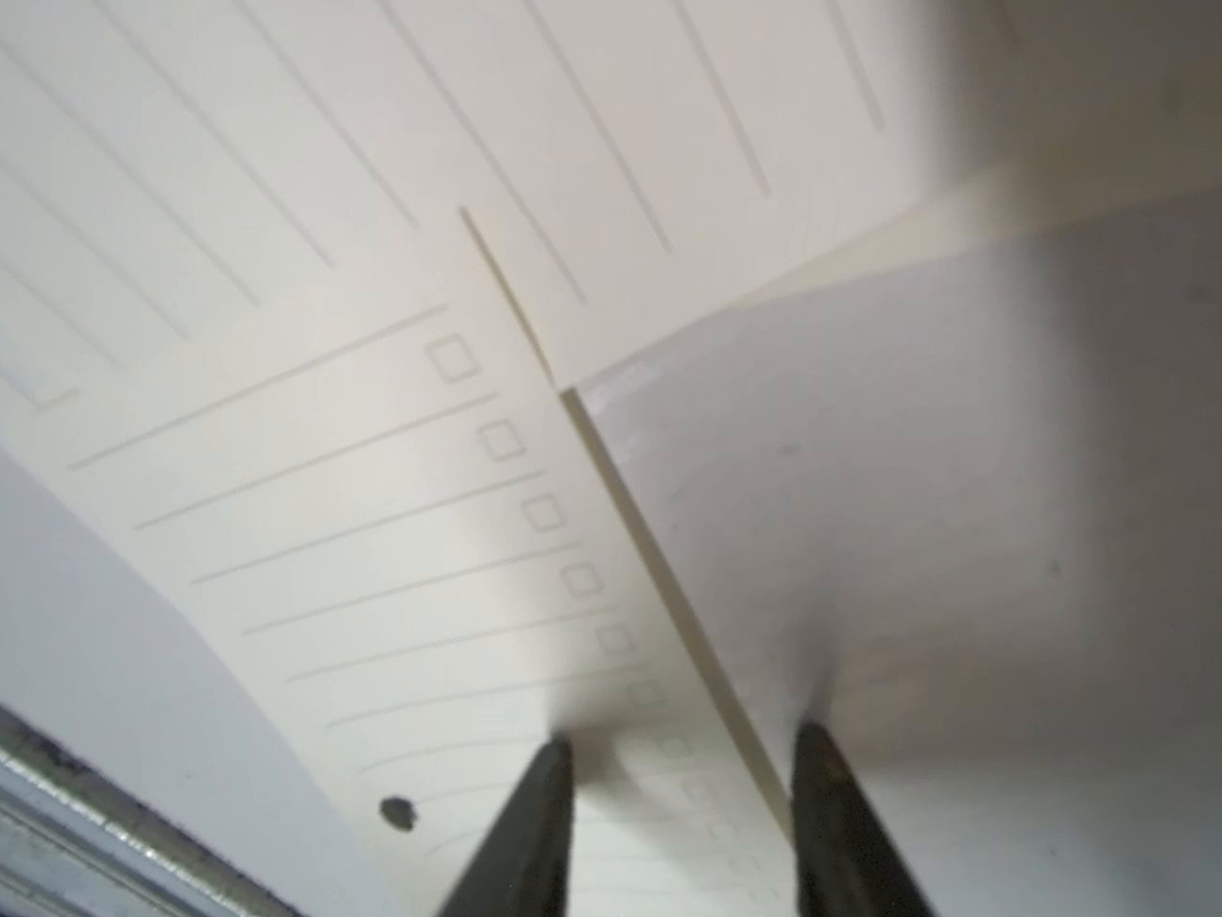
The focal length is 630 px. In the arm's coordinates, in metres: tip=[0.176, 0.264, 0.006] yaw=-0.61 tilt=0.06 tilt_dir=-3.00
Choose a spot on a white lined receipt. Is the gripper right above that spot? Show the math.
White lined receipt: pixel (337, 473)
Where the gripper would land: (676, 756)
Error right in the image ≈ -0.042 m
Error up in the image ≈ 0.046 m
Image right, in the arm's axes = (cos(yaw), sin(yaw)) = (cos(-0.61), sin(-0.61)) = (0.820, -0.573)
Image up, in the arm's axes = (-sin(yaw), cos(yaw)) = (0.573, 0.820)
Move = error right * image right + error up * image up = -0.042 * (0.820, -0.573) + 0.046 * (0.573, 0.820) = (-0.008, 0.062) m
Goal = tip + move = (0.176, 0.264) + (-0.008, 0.062) = (0.168, 0.326) m
Length of the move = sqrt((-0.008)^2 + 0.062^2) = 0.063 m
Lined up (within 0.02 m)? 0.063 >= 0.02, so no
